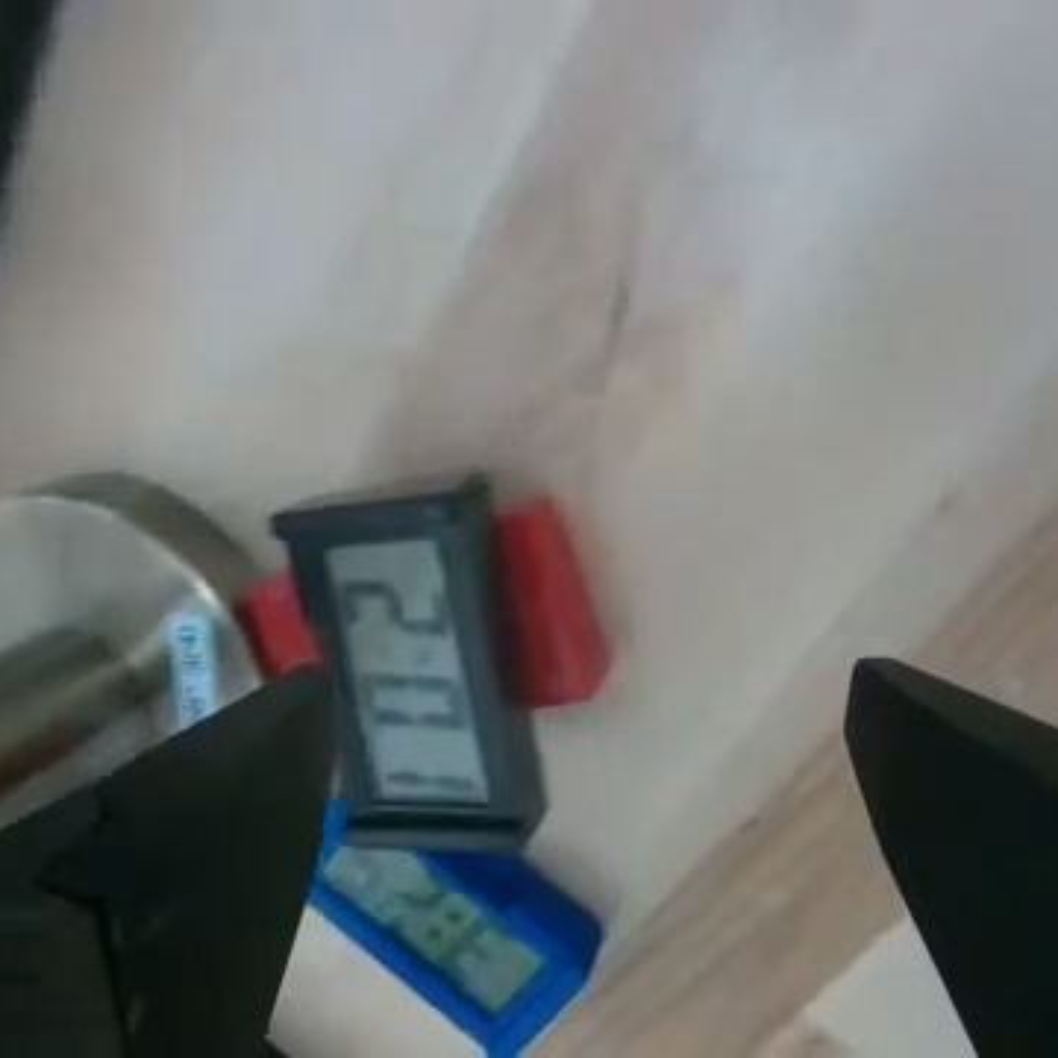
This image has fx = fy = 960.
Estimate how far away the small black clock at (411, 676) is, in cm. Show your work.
Real size: about 6.2 cm
Edges: (378, 493), (443, 849)
Size in the image = sqrt((443 - 378)^2 + (849 - 493)^2) = 362 px
Distance = focal length * real size / size in the image = 960 * 6.2 / 362 = 16.4 cm
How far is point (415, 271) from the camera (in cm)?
17.4
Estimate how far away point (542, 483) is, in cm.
17.8
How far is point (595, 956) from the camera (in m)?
0.189
